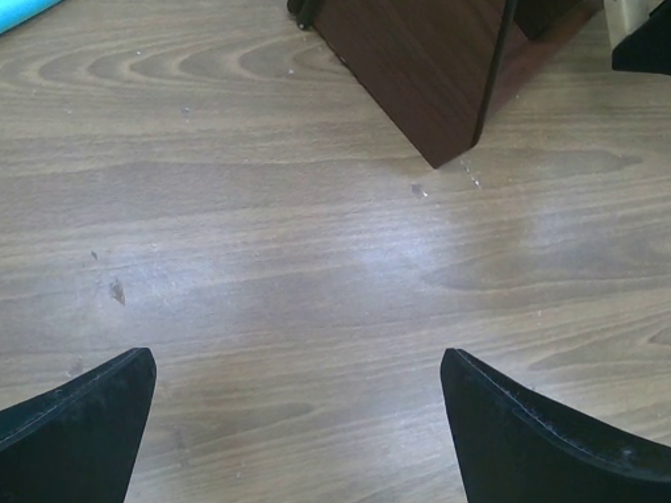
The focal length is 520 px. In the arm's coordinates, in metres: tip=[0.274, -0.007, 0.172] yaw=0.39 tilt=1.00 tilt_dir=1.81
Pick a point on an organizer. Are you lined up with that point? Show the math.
Organizer: at (420, 53)
Where the gripper would land if it went straight down: (249, 356)
Gap right in the picture ≈ 0.080 m
Gap up in the picture ≈ 0.154 m
Picture right, in the arm's axes = (cos(yaw), sin(yaw)) = (cos(0.39), sin(0.39)) = (0.925, 0.380)
Picture up, in the arm's axes = (-sin(yaw), cos(yaw)) = (-0.380, 0.925)
Move = gap right * picture right + gap up * picture up = 0.080 * (0.925, 0.380) + 0.154 * (-0.380, 0.925) = (0.015, 0.173) m
Target = tip + move = (0.274, -0.007) + (0.015, 0.173) = (0.289, 0.166) m
Length of the move = sqrt(0.015^2 + 0.173^2) = 0.174 m
Lined up (within 0.02 m)? 0.174 >= 0.02, so no
